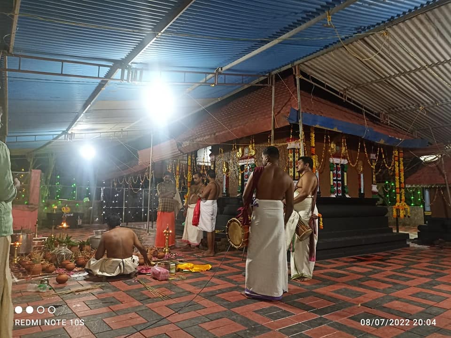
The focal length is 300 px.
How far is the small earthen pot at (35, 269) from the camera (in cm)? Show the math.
Edges: (29, 269), (42, 269)
Physical span ~ 21.2 cm
Apparent span = 42 - 29 = 13 px
Distance from the camera = focal length * physical span / apparent span = 300 * 21.2 / 13 = 489.2 cm
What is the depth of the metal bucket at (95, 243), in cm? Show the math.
Edges: (95, 235), (95, 249)
Physical span ~ 32.9 cm
Apparent span = 249 - 235 = 14 px
Distance from the camera = focal length * physical span / apparent span = 300 * 32.9 / 14 = 705.0 cm
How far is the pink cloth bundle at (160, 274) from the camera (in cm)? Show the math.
Edges: (150, 272), (169, 272)
Physical span ~ 30.7 cm
Apparent span = 169 - 150 = 19 px
Distance from the camera = focal length * physical span / apparent span = 300 * 30.7 / 19 = 484.7 cm
